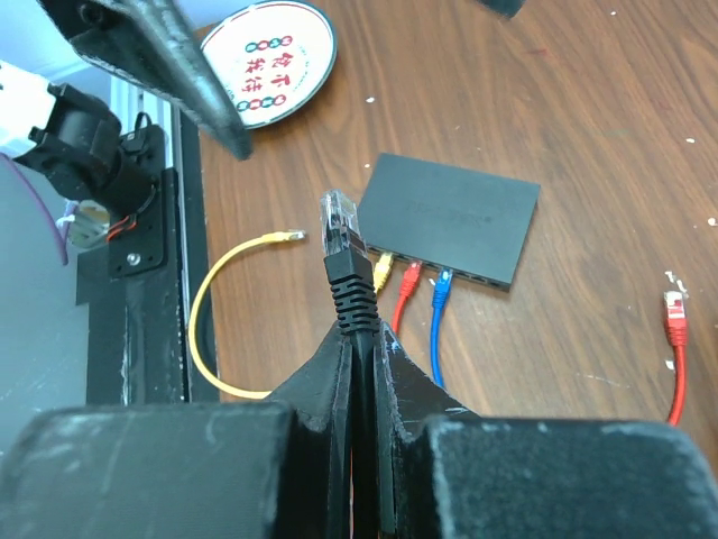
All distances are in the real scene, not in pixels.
Between the point at (265, 247) and the point at (517, 158), the distance is 0.275 m.
Between the point at (173, 440) and the point at (513, 372), the distance is 0.376 m.
Between the point at (132, 290) and the point at (153, 156), the distance is 0.171 m.
Between the point at (153, 156) and the point at (173, 440), the nearer to the camera turns out to be the point at (173, 440).
Ranking the point at (517, 158) and the point at (513, 372) by depth, the farther comes out as the point at (517, 158).
Measured from the camera, the point at (265, 247) is 0.472 m away.
Between the point at (674, 189) and the point at (132, 290), the one that lies farther from the camera is the point at (132, 290).
